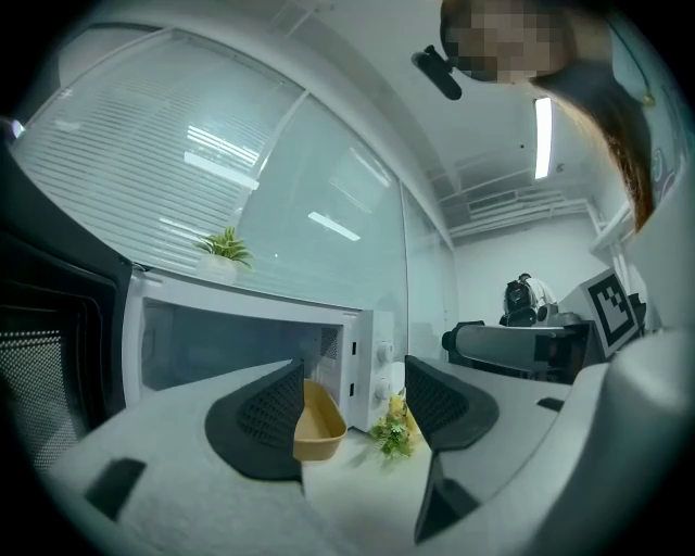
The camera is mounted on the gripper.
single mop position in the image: No single mop visible
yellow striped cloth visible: False
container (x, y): (317, 429)
